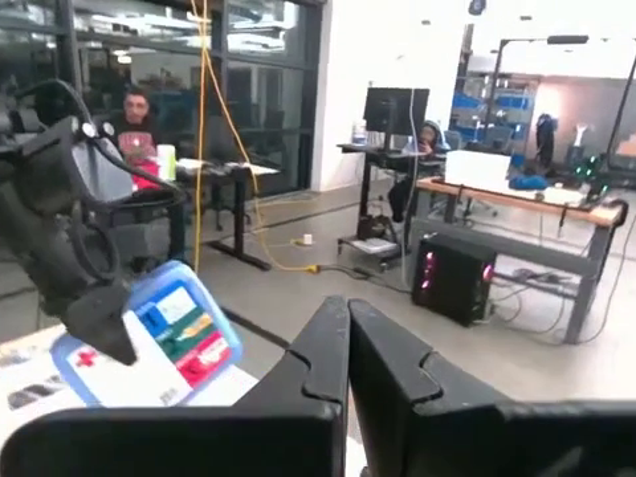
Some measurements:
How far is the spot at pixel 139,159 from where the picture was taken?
2.59m
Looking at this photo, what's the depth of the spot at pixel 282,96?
4.81m
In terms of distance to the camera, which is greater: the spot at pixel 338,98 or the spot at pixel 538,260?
The spot at pixel 338,98
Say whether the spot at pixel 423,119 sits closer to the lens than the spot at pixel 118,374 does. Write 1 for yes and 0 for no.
0
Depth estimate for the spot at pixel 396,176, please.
3.48m
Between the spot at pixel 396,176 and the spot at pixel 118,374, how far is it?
3.24m
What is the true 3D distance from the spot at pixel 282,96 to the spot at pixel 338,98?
0.67m
